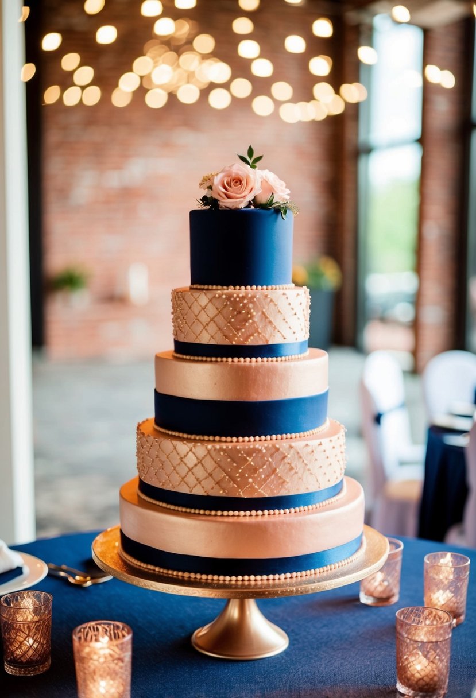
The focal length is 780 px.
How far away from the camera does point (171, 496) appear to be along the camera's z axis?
62.0 inches

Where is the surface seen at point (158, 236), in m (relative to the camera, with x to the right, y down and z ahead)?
(-1.19, -1.67, 11.67)

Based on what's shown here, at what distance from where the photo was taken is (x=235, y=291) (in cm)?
158

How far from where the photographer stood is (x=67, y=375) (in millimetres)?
10148

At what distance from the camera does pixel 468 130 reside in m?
9.76

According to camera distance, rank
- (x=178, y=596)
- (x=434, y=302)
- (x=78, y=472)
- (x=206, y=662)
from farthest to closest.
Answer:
1. (x=434, y=302)
2. (x=78, y=472)
3. (x=178, y=596)
4. (x=206, y=662)

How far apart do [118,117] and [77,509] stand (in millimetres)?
7495

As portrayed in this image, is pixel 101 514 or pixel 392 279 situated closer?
pixel 101 514

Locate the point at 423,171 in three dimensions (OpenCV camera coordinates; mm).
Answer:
(2385, -2278, 10070)

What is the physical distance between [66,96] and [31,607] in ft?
7.48

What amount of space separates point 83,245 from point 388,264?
14.5ft

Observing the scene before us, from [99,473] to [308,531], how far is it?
15.1 ft

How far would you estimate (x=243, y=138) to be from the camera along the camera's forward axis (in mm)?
11953

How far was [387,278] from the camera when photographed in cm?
1144

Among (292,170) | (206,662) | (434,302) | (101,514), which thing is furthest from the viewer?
(292,170)

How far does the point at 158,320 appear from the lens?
11.9m

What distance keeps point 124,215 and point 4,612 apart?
1036 centimetres

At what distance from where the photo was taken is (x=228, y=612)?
63.0 inches

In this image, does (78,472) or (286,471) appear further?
(78,472)

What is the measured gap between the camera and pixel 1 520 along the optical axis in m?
3.19

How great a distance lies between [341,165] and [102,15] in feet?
13.8

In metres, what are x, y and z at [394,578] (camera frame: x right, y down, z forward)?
(0.36, 0.52, 1.78)

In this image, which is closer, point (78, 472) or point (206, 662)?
point (206, 662)
